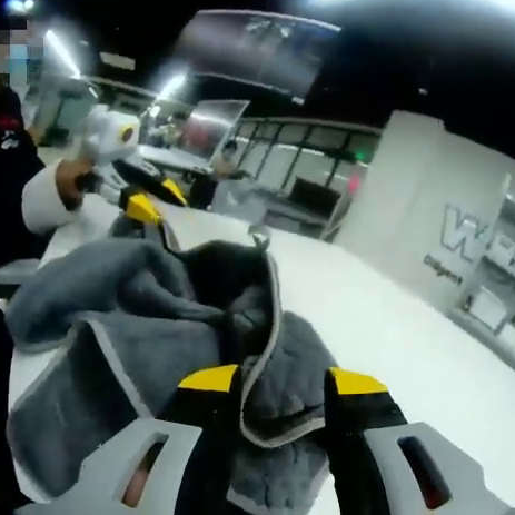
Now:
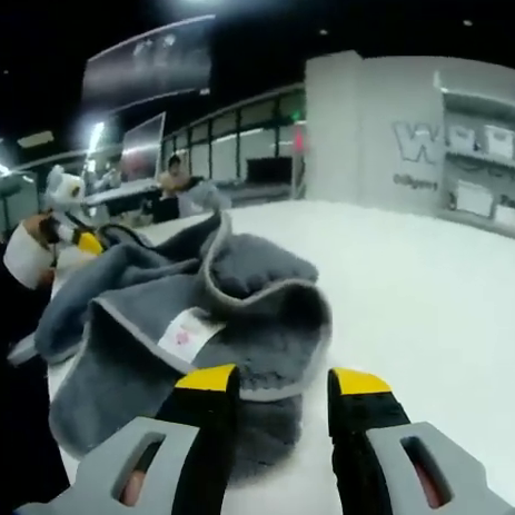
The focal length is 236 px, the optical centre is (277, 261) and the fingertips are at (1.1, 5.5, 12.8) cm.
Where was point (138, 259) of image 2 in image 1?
[157, 265]
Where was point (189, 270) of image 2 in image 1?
[212, 322]
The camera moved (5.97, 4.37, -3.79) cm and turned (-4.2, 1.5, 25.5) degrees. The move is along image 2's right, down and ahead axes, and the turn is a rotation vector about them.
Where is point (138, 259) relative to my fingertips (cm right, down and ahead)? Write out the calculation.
In image 1: (157, 265)
Lens distortion: too large to triangulate
Depth by eye: about 24.9 cm
Right of the camera: about -16.8 cm
Down from the camera: about -0.2 cm
Offset = (right, down, depth) - fingertips = (-16.8, -0.2, 24.9) - (1.1, 5.5, 12.8) = (-17.9, -5.7, 12.1) cm
Would closing now pinch that exact spot? no
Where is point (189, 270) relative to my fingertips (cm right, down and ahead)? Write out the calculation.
In image 1: (212, 322)
Lens distortion: small
With the camera's turn undone = (212, 322) rotated by (4.2, -1.5, -25.5) degrees = (235, 328)
Disparity in y = 328 - 270 = 58 px
Pixels from centre = 328 - 261 = 67 px
Depth = (focal length * move down - pixels from centre * move ahead) / disparity = (236 * 4.37 - 67 * (-3.79)) / 58 = (1031.32 - (-253.93)) / 58 = 1285.25 / 58 = 22.2 cm
Right of the camera: about -8.7 cm
Down from the camera: about 0.9 cm
Offset = (right, down, depth) - fingertips = (-8.7, 0.9, 22.2) - (1.1, 5.5, 12.8) = (-9.8, -4.6, 9.4) cm
Would closing now pinch that exact spot? no
